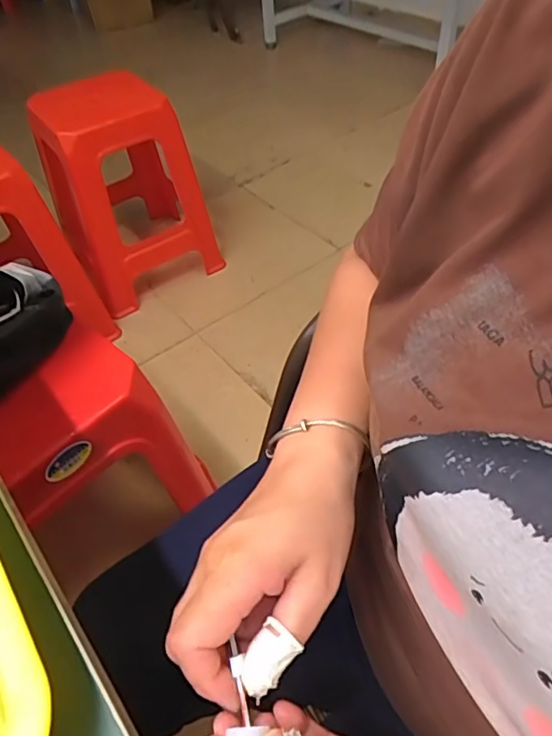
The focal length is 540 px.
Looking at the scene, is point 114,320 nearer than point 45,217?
No

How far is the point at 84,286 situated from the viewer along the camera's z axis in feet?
4.324

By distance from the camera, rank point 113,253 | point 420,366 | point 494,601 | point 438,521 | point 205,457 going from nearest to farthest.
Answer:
point 494,601 → point 438,521 → point 420,366 → point 205,457 → point 113,253

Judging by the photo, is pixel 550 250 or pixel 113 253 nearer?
pixel 550 250

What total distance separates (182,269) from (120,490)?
0.654m

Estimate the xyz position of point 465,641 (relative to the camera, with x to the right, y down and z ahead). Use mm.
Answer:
(89, 128, 252)

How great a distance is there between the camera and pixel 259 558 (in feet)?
0.837

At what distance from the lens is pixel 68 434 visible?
608 millimetres

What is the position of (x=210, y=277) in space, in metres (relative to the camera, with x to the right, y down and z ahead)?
(-0.177, -0.246, 1.454)

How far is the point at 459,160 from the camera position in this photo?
240 millimetres

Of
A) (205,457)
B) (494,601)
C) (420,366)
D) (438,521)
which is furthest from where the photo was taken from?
(205,457)

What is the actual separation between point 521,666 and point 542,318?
5.46 inches

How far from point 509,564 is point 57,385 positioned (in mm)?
560

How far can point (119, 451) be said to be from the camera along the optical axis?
0.668m

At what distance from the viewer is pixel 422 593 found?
10.98 inches

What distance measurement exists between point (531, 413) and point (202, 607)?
16.8 centimetres

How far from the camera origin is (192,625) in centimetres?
24.5

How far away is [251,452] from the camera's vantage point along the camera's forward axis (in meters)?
1.110

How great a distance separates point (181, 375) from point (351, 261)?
899 millimetres

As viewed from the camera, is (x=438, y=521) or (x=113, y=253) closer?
(x=438, y=521)

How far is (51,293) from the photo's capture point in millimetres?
613

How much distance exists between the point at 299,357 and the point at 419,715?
317mm

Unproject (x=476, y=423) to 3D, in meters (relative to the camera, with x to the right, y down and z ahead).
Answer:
(0.085, 0.024, 0.227)
